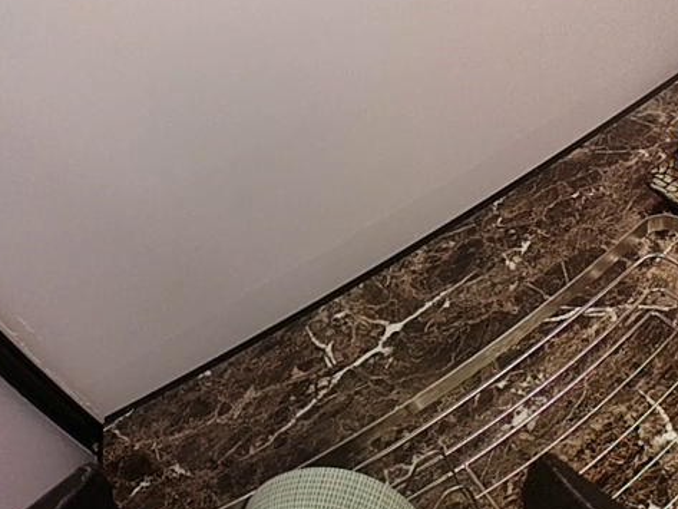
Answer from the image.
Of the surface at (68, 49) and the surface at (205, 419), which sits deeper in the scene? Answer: The surface at (205, 419).
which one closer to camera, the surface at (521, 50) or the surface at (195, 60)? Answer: The surface at (195, 60).
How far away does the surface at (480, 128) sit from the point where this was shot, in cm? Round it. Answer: Around 54 cm.
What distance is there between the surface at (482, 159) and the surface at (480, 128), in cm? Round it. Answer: Around 4 cm.
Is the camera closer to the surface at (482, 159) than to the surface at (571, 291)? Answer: No.
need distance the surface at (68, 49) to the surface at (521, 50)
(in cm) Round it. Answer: Around 48 cm.
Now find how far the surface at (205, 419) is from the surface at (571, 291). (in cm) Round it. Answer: Around 38 cm.
